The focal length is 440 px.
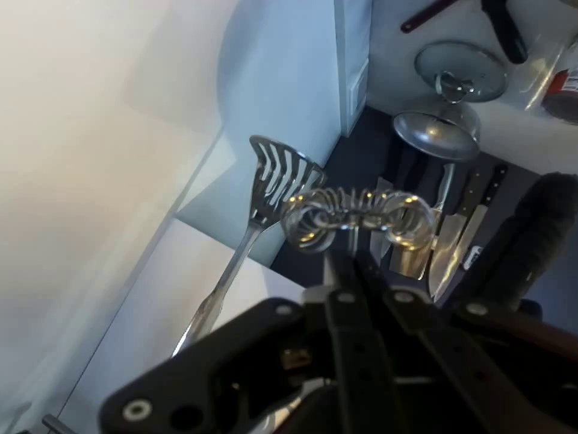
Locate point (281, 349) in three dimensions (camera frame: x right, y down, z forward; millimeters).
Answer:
(-2, 36, 120)

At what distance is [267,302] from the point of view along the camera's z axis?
0.119m

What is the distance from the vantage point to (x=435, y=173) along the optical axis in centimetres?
111.3

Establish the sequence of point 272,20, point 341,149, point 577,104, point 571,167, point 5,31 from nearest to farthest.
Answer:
point 5,31 < point 272,20 < point 577,104 < point 571,167 < point 341,149

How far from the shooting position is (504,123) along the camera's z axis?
3.117 ft

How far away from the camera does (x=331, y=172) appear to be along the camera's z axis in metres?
1.157

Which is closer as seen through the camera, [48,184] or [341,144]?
[48,184]

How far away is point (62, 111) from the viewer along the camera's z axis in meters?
0.290

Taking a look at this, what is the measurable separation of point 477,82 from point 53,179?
766mm

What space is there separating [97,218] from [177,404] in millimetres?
327

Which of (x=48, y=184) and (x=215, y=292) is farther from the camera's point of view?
(x=215, y=292)

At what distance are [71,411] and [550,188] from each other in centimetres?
53.1

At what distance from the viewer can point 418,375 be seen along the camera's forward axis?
97 mm

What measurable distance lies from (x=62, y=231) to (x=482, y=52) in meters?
0.717

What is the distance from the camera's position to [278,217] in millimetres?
440

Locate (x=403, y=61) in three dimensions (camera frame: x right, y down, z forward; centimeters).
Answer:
(22.8, -31.4, 90.7)

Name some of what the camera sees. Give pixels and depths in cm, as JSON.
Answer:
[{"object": "slotted turner", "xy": [264, 204], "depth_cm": 44.5}]

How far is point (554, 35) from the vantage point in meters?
0.671
